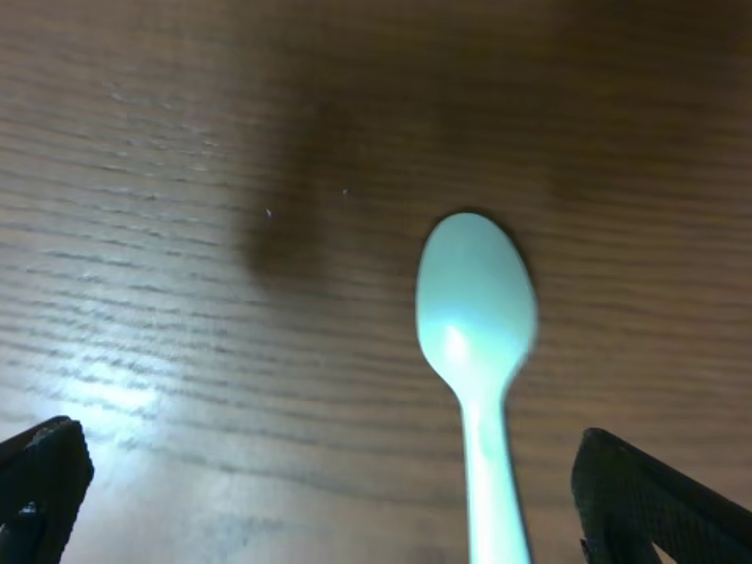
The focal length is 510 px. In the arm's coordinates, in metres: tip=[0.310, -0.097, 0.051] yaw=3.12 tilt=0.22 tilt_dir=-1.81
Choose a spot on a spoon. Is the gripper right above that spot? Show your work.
Spoon: pixel (475, 298)
Going straight down, the gripper lands at: (313, 353)
Gap right in the picture ≈ 0.046 m
Gap up in the picture ≈ 0.020 m
Picture right, in the arm's axes = (cos(yaw), sin(yaw)) = (cos(3.12), sin(3.12)) = (-1.000, 0.022)
Picture up, in the arm's axes = (-sin(yaw), cos(yaw)) = (-0.022, -1.000)
Move = gap right * picture right + gap up * picture up = 0.046 * (-1.000, 0.022) + 0.020 * (-0.022, -1.000) = (-0.046, -0.019) m
Goal = tip + move = (0.310, -0.097) + (-0.046, -0.019) = (0.264, -0.116) m
Length of the move = sqrt((-0.046)^2 + (-0.019)^2) = 0.050 m
Lined up (within 0.02 m)? 0.050 >= 0.02, so no
